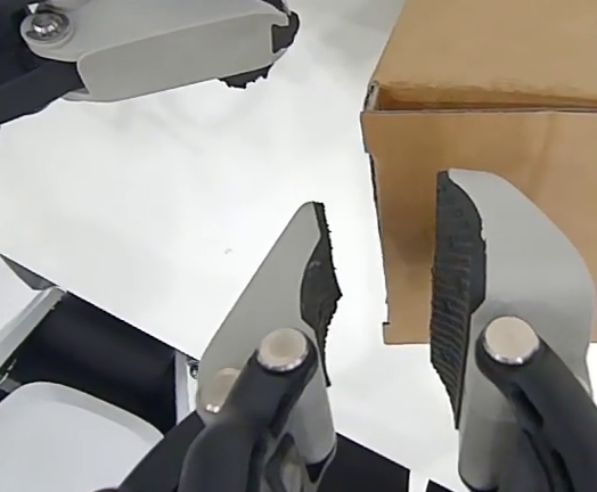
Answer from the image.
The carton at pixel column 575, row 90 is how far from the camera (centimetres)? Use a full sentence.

The range from the camera to the carton at pixel column 575, row 90 is 9.7 centimetres.

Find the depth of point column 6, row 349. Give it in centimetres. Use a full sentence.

Seen from the camera, point column 6, row 349 lies at a depth of 56.6 centimetres.

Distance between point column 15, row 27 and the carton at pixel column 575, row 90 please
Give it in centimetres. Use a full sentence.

Taking depth into account, point column 15, row 27 and the carton at pixel column 575, row 90 are 11.6 centimetres apart.

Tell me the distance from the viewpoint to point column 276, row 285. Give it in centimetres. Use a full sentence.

Looking through the camera, point column 276, row 285 is about 10.1 centimetres away.

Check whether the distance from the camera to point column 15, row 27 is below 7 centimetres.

No

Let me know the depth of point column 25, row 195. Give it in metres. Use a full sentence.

The range from the camera to point column 25, row 195 is 0.317 metres.

